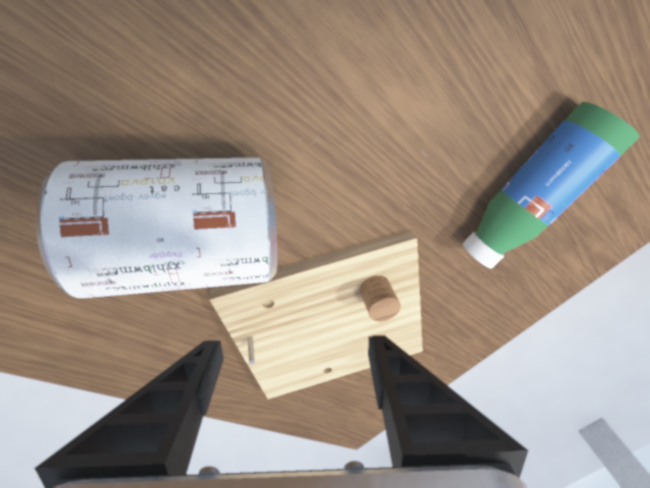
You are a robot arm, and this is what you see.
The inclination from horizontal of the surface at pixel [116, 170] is 85 deg.
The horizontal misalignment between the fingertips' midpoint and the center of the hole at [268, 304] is 102 millimeters.
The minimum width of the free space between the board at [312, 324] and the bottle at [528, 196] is 38 millimeters.
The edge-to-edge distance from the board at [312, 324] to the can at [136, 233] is 39 millimeters.
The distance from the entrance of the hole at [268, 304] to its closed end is 4 millimeters.
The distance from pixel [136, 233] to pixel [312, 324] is 187 millimeters.
